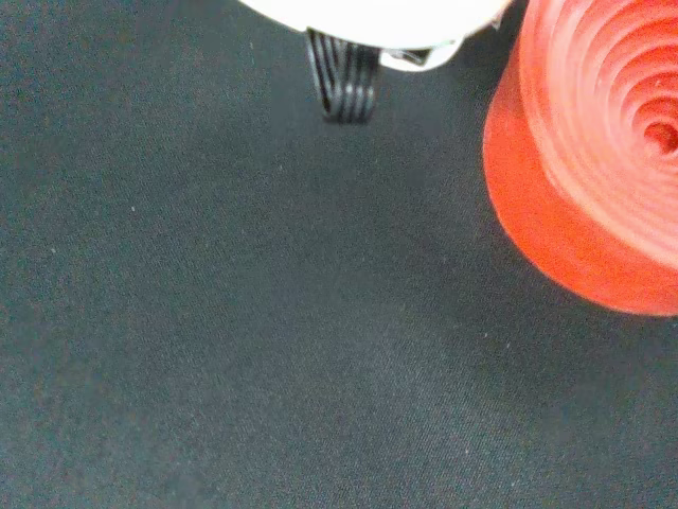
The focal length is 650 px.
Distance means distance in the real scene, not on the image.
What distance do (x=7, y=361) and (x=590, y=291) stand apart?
0.540 ft

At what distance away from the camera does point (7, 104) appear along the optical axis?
0.204 m

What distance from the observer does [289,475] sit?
0.177 meters

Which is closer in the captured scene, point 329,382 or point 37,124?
point 329,382

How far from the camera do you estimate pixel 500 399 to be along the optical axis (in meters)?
0.179

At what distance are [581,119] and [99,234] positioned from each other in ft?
0.450

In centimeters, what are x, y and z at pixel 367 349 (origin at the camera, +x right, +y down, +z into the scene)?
(0.7, 2.7, 18.4)

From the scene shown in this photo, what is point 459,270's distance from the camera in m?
0.187

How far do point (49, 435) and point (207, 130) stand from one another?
9.9 centimetres

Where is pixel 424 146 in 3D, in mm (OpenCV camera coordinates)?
(25, -33, 195)

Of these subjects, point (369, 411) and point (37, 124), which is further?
point (37, 124)

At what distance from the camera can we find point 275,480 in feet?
0.582

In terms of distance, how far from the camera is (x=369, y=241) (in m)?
0.190

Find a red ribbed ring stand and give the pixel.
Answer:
(604,139)

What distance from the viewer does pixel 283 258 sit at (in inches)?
7.49

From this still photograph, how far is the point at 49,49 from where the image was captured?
20.8cm
